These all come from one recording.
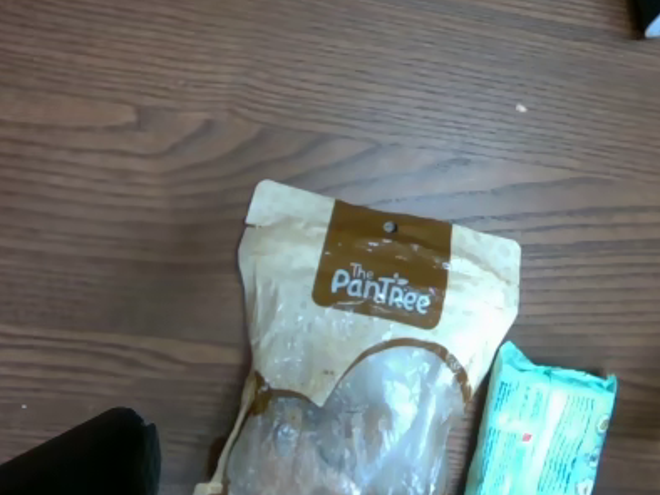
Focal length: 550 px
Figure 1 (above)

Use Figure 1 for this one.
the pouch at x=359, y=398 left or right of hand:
left
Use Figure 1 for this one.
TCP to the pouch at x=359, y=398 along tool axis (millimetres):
147
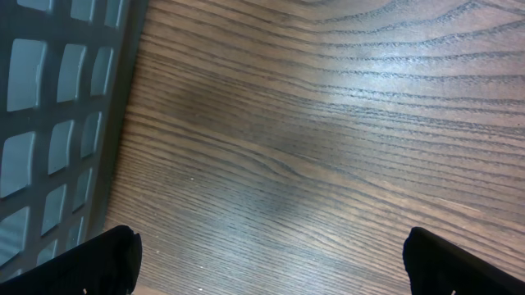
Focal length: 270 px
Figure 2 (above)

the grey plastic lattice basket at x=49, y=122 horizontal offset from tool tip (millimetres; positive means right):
-90
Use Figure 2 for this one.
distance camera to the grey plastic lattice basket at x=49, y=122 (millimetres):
112
